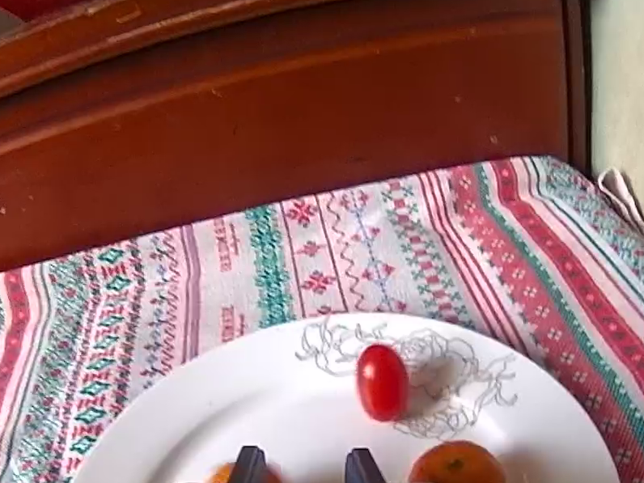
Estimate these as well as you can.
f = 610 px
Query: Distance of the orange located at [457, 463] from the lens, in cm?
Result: 18.4cm
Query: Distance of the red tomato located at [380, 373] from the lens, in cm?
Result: 22.9cm
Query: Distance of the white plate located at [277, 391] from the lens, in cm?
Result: 25.9cm
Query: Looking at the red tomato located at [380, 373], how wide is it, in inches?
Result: 0.8in
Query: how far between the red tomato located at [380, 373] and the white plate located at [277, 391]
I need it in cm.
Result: 5.2cm
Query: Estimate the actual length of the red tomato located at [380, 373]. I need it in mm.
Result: 30mm
